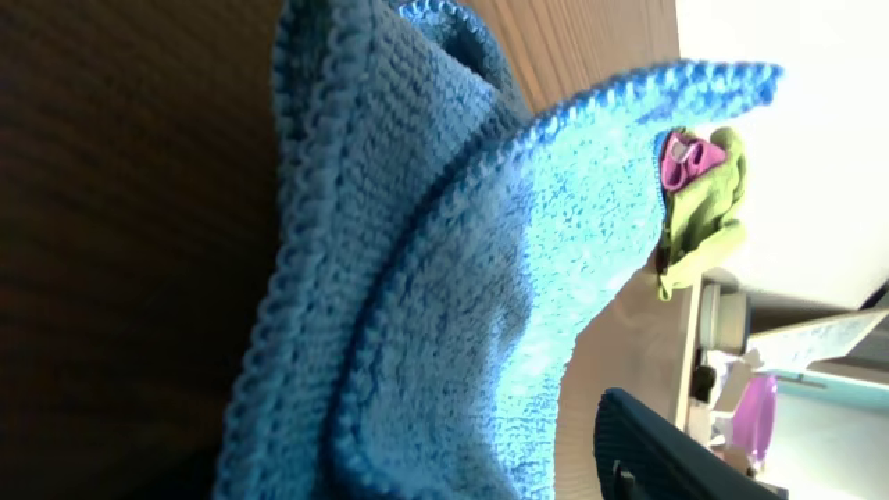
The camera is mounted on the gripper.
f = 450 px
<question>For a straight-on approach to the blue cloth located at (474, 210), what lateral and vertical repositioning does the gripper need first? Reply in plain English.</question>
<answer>That's 6 millimeters to the right and 41 millimeters up.</answer>
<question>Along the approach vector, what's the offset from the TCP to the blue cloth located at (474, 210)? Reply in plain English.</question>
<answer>Approximately 11 millimeters.</answer>
